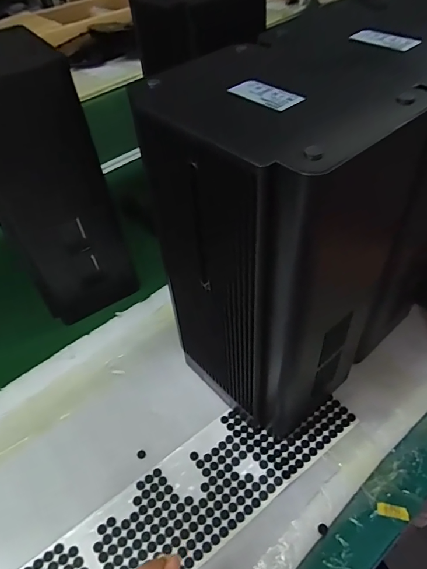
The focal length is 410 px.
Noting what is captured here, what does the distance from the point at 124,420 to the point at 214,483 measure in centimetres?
13.6

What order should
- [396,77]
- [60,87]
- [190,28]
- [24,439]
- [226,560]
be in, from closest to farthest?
[396,77]
[226,560]
[60,87]
[24,439]
[190,28]

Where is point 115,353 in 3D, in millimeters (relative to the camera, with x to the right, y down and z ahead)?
(-139, 98, 577)

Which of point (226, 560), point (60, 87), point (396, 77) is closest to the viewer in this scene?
point (396, 77)

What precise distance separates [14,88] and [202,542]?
50.0 cm

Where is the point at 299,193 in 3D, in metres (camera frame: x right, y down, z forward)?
(0.049, -0.052, 0.239)

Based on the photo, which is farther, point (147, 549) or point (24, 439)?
point (24, 439)

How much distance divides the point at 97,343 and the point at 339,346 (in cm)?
33.7

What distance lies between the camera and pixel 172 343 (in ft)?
1.908

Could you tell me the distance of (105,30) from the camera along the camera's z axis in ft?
5.201

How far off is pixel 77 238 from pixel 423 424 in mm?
496

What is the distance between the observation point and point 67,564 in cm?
40.4

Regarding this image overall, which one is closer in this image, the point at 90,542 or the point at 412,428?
the point at 90,542

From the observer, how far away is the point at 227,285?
13.80 inches

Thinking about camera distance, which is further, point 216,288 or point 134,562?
point 134,562

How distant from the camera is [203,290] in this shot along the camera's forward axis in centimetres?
38.6

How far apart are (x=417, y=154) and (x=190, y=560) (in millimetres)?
418

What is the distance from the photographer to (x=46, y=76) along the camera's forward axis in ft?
1.413

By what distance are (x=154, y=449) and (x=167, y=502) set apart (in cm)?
6.2

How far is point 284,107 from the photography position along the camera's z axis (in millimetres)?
283

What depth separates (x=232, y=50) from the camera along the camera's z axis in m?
0.356

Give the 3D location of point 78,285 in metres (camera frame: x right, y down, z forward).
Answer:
(-0.197, 0.002, 0.597)

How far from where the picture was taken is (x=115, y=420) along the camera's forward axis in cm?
51.0
